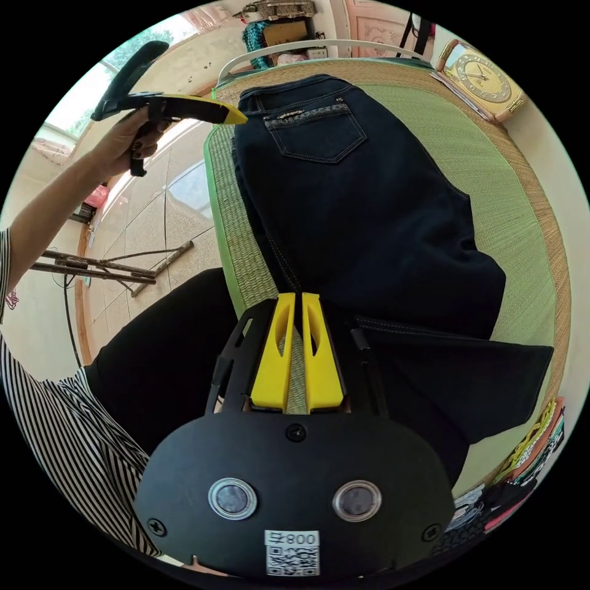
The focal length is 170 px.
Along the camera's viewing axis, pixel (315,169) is 18.4 cm out.
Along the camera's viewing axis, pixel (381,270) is 17.0 cm out.
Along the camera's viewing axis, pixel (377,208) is 17.5 cm out.
